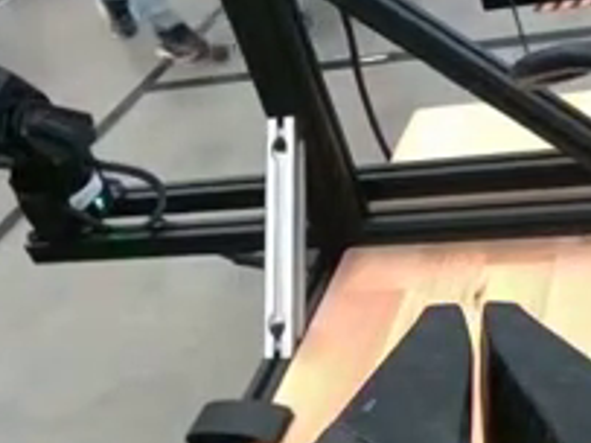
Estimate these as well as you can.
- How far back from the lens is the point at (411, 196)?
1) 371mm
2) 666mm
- 2
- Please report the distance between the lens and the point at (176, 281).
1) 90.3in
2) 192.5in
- 1
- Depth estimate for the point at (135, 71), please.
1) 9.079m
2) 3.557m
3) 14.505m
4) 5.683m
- 2
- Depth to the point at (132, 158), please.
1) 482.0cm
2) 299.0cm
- 2
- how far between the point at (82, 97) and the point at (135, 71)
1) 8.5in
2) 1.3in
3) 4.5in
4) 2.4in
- 1
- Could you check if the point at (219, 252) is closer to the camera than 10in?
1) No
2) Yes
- 1
